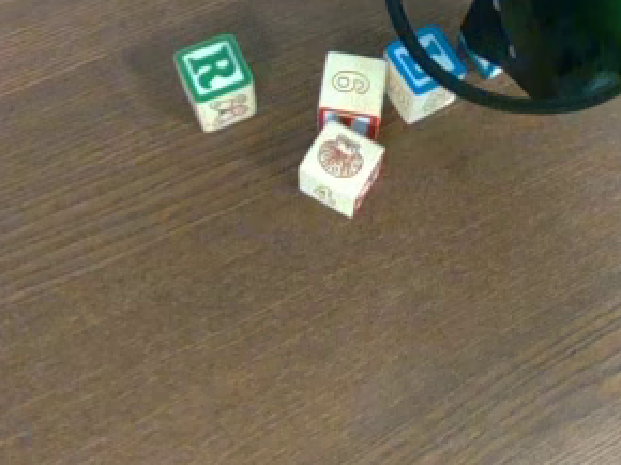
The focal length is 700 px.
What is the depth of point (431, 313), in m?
0.341
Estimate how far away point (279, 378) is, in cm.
32.7
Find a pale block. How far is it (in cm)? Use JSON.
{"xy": [343, 161], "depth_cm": 32.3}
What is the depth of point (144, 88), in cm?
35.7
